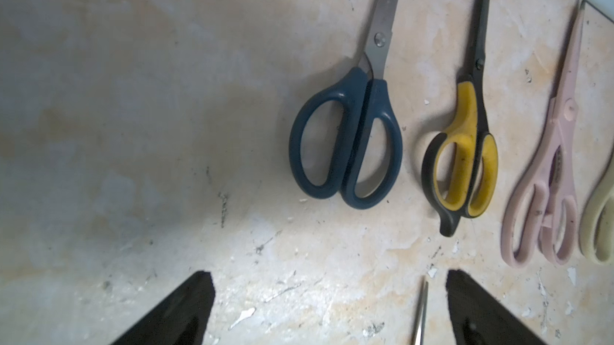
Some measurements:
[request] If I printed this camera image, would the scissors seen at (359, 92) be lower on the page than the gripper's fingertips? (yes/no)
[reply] no
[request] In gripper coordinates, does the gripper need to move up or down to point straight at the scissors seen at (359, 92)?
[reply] up
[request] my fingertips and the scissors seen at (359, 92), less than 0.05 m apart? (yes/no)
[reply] no
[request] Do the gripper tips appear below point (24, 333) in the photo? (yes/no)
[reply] no
